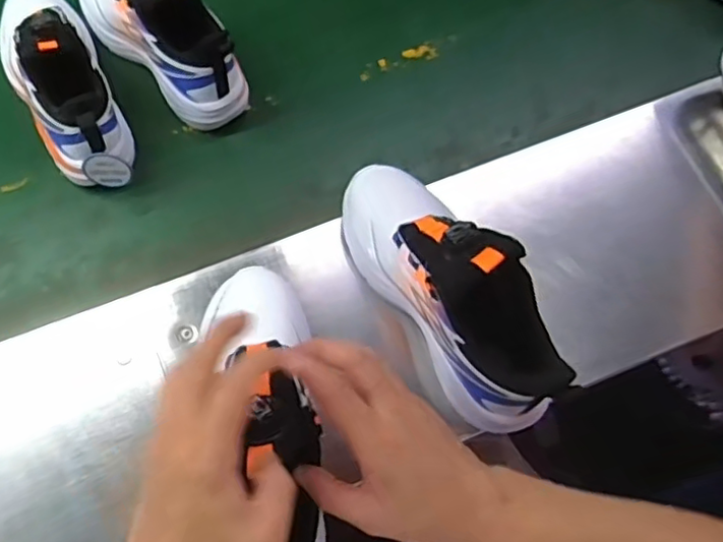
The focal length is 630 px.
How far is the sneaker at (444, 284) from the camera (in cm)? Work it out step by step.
Edge pixels: (368, 165), (544, 414)
Physical size across the line of sight ≈ 24.2 cm
Size in pixels = sqrt((544 - 368)^2 + (414 - 165)^2) = 305 px
Depth = focal length * physical size / size in pixels = 630 * 24.2 / 305 = 50.0 cm
